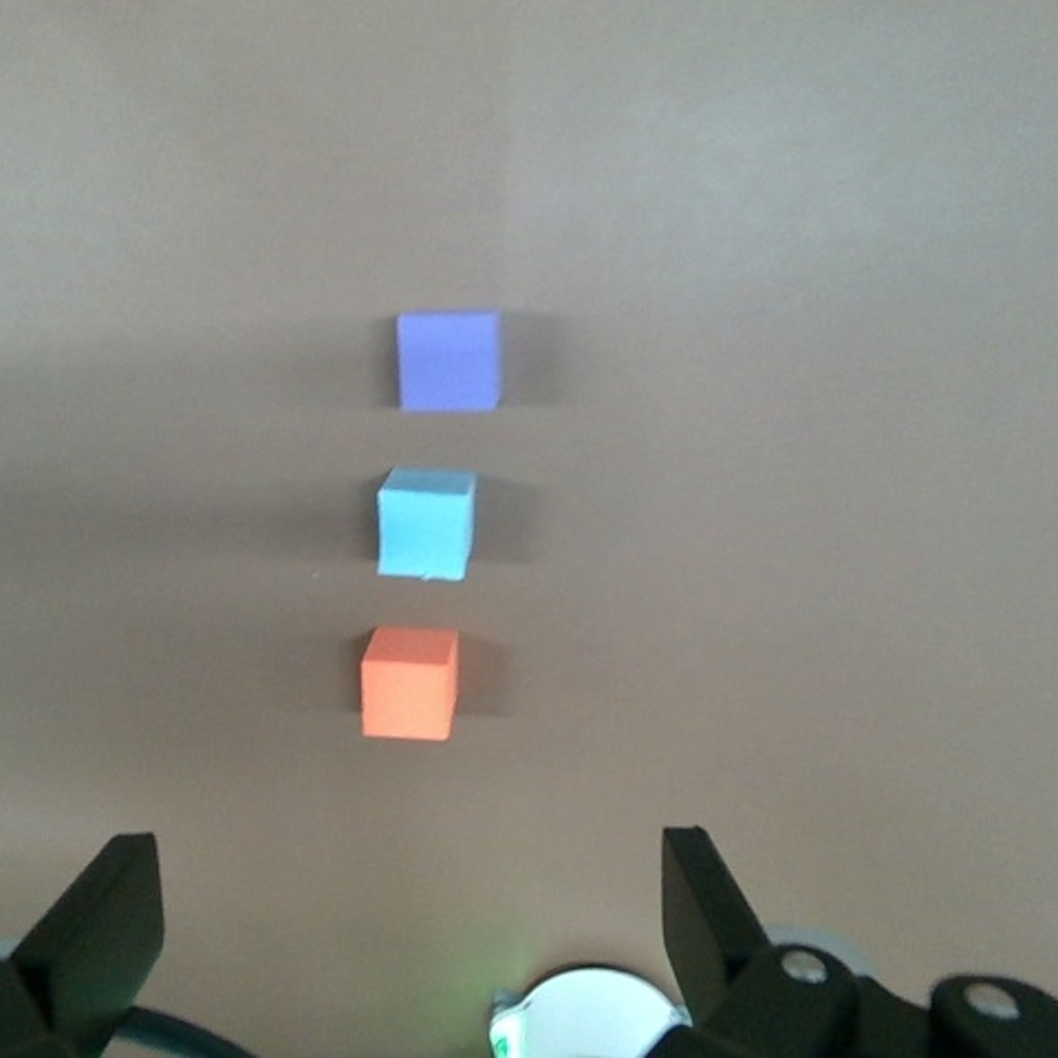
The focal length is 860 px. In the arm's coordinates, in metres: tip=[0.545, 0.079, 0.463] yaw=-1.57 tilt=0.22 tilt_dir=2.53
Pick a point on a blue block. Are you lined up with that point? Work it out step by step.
Blue block: at (426, 505)
Going straight down, the gripper lands at: (527, 428)
Offset right in the picture ~ -0.063 m
Offset up in the picture ~ -0.041 m
Picture right, in the arm's axes = (cos(yaw), sin(yaw)) = (cos(-1.57), sin(-1.57)) = (0.001, -1.000)
Picture up, in the arm's axes = (-sin(yaw), cos(yaw)) = (1.000, 0.001)
Move = offset right * picture right + offset up * picture up = -0.063 * (0.001, -1.000) + (-0.041) * (1.000, 0.001) = (-0.041, 0.063) m
Goal = tip + move = (0.545, 0.079) + (-0.041, 0.063) = (0.504, 0.142) m
Distance to move = sqrt((-0.041)**2 + 0.063**2) = 0.075 m
Lined up (within 0.02 m)? 0.075 >= 0.02, so no
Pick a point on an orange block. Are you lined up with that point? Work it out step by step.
Orange block: at (411, 662)
Going straight down, the gripper lands at: (527, 428)
Offset right in the picture ~ -0.078 m
Offset up in the picture ~ -0.160 m
Picture right, in the arm's axes = (cos(yaw), sin(yaw)) = (cos(-1.57), sin(-1.57)) = (0.001, -1.000)
Picture up, in the arm's axes = (-sin(yaw), cos(yaw)) = (1.000, 0.001)
Move = offset right * picture right + offset up * picture up = -0.078 * (0.001, -1.000) + (-0.160) * (1.000, 0.001) = (-0.160, 0.078) m
Goal = tip + move = (0.545, 0.079) + (-0.160, 0.078) = (0.385, 0.157) m
Distance to move = sqrt((-0.160)**2 + 0.078**2) = 0.178 m
Lined up (within 0.02 m)? 0.178 >= 0.02, so no
